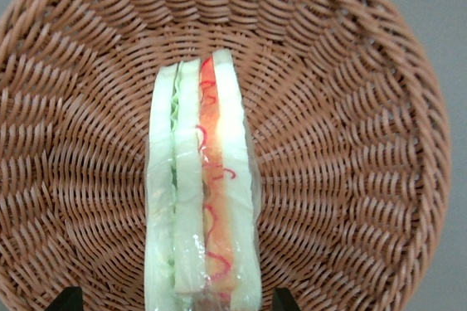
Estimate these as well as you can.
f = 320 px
[request] What direction, left or right, puts the gripper in line with the basket seen at (367, 153)?
[A] left [B] right
[reply] B
[request] Is moving up or moving down in the wrist cam view what aims the gripper at the basket seen at (367, 153)?
[A] down [B] up
[reply] B
